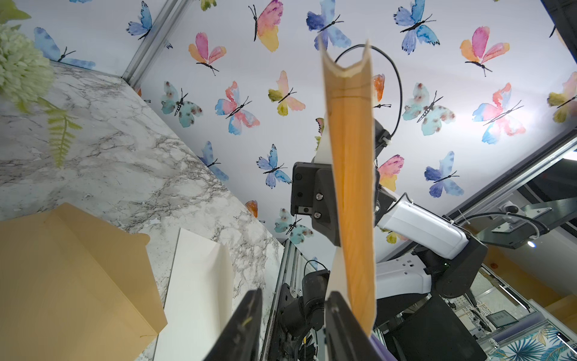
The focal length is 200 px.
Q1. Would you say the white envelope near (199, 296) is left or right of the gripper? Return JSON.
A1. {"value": "left"}

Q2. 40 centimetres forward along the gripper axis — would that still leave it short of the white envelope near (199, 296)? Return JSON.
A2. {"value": false}

